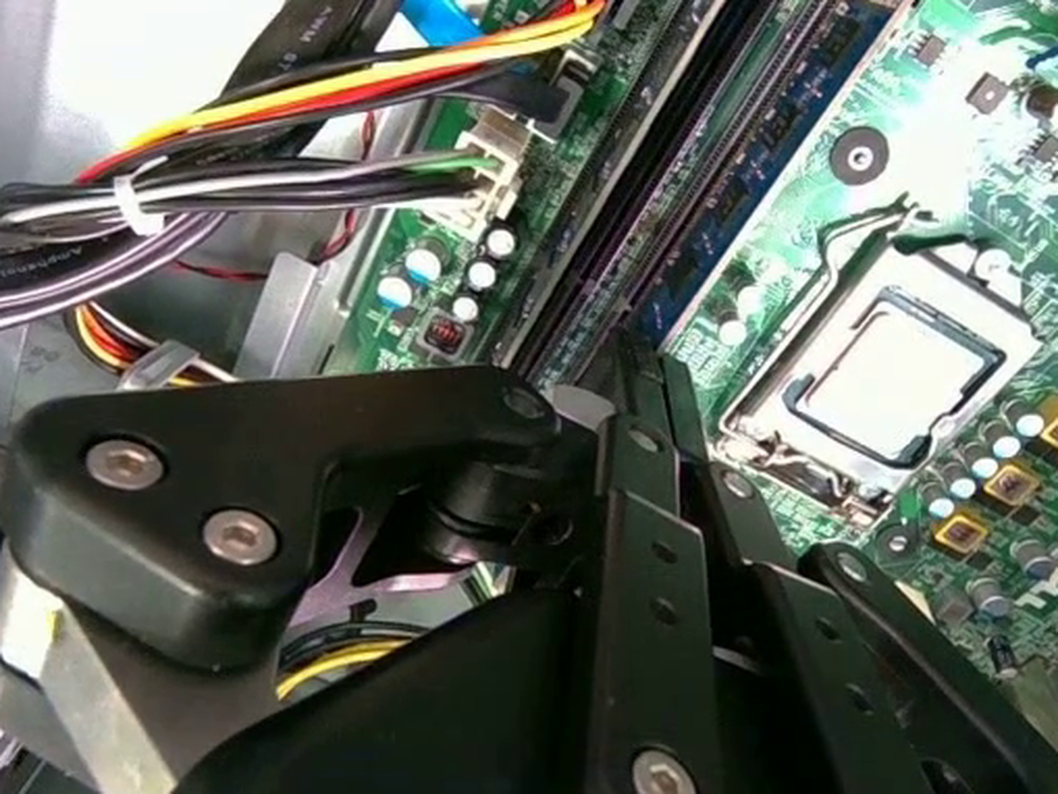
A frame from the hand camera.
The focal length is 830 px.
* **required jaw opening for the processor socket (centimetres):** 6.7
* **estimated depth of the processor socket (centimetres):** 18.8
